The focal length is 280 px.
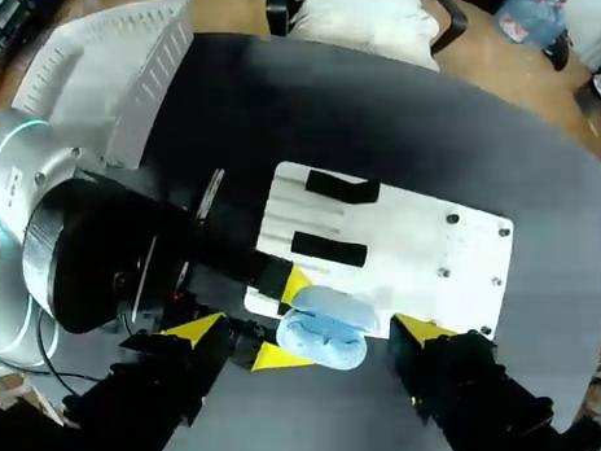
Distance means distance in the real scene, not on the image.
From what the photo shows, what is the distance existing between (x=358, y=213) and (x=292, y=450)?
0.987 ft

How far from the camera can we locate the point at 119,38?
11.73 inches

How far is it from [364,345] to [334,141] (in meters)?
0.221

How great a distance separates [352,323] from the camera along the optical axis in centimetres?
12.6

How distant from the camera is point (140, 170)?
0.293 m

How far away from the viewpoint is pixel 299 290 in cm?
13.6

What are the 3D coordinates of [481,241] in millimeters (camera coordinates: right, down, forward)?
(209, 20, 269)

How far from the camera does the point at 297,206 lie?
27.8cm

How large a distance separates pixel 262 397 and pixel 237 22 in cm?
157.2

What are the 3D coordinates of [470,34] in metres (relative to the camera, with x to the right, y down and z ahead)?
(1.006, -1.162, 1.112)

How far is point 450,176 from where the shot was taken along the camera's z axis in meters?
0.283

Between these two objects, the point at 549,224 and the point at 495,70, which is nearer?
the point at 549,224

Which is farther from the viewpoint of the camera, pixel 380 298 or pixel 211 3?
pixel 211 3

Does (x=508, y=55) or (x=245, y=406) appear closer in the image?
(x=245, y=406)

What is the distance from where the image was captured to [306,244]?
0.251 metres

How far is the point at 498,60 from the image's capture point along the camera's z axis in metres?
1.086

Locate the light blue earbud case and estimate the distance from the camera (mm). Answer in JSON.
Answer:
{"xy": [327, 325], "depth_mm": 137}

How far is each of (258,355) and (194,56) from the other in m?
0.372
